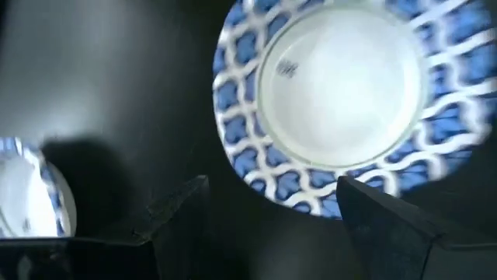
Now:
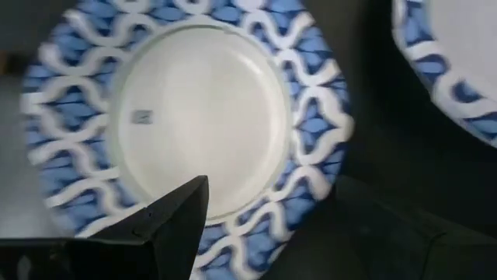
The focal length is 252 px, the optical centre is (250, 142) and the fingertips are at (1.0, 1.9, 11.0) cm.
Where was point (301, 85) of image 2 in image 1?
[448, 90]
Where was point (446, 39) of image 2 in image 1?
out of view
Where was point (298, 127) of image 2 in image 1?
[429, 121]
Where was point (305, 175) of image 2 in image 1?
[424, 158]
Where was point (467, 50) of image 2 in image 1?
out of view
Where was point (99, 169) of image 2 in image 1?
[247, 101]
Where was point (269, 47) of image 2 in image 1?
[428, 48]
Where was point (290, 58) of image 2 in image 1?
[448, 64]
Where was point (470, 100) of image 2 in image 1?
out of view
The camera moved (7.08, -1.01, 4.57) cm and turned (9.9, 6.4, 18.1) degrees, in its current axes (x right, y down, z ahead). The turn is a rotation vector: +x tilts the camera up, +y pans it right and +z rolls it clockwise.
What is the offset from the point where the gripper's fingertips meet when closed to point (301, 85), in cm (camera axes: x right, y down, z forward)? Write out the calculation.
Match in image 1: (448, 90)
Lens distortion: small
Without the rotation = (448, 90) rotated by (-9.9, -6.4, -18.1) degrees = (384, 87)
Shift in x = 384 - 301 = 83 px
Pixels from centre = 384 - 250 = 134 px
Depth = (focal length * move right - pixels from centre * move ahead) / shift = (252 * 7.08 - 134 * 4.57) / 83 = (1784.16 - 612.38) / 83 = 1171.78 / 83 = 14.1 cm
Right of the camera = (x - centre x) * depth / focal length = (301 - 250) * 14.1 / 252 = 2.9 cm
Down from the camera = (y - centre y) * depth / focal length = (85 - 142) * 14.1 / 252 = -3.2 cm
From the fingertips = (right, down, depth) - fingertips = (2.9, -3.2, 14.1) - (1.0, 1.9, 11.0) = (1.9, -5.1, 3.1) cm
If I closed now, would that point be between the fingertips? no
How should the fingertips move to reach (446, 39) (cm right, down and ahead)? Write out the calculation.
Match in image 1: out of view, so can't triangulate
Estimated depth: about 14.8 cm
Right of the camera: about 11.7 cm
Down from the camera: about -6.1 cm
From the fingertips = (right, down, depth) - fingertips = (11.7, -6.1, 14.8) - (1.0, 1.9, 11.0) = (10.7, -8.0, 3.8) cm
If I closed now, would that point be between the fingertips? no
